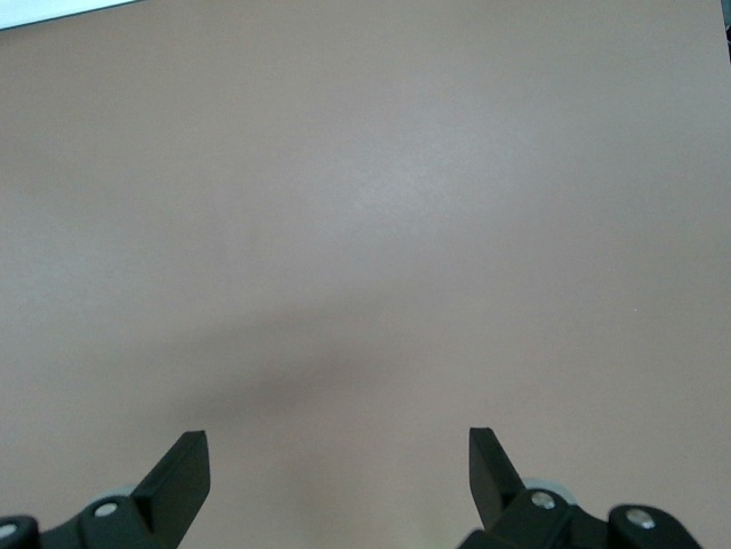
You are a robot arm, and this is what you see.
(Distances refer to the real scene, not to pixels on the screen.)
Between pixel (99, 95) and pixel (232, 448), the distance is 562 mm.
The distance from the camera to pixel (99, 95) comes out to 637 mm.
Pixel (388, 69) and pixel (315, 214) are 236 mm apart.
